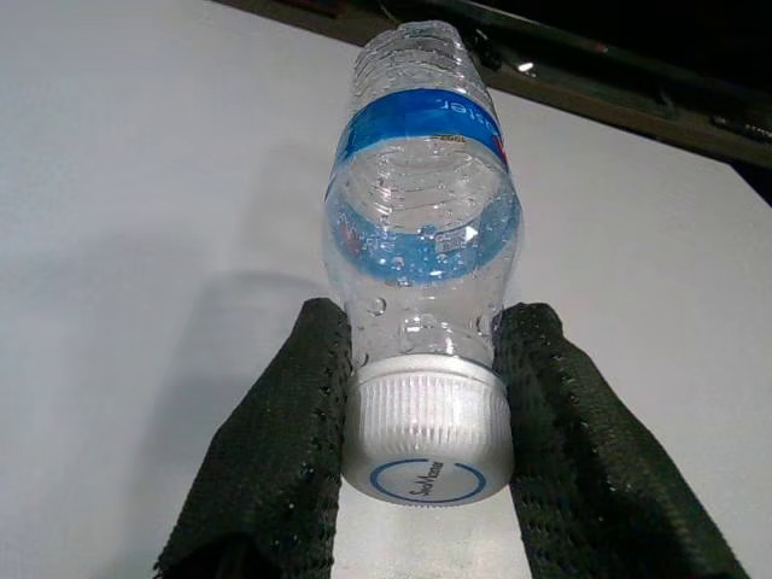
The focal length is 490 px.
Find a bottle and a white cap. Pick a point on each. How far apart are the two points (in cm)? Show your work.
Bottle: at (422, 205), depth: about 10.7 cm
White cap: at (427, 443), depth: about 7.5 cm
Offset across the image: about 4.2 cm
Depth offset = 10.7 - 7.5 = 3.2 cm
Straight-line distance = sqrt(offset across the image^2 + depth offset^2) = sqrt(4.2^2 + 3.2^2) = 5.3 cm
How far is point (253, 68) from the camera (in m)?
0.371
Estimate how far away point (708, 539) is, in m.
0.056
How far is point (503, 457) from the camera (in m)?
0.078
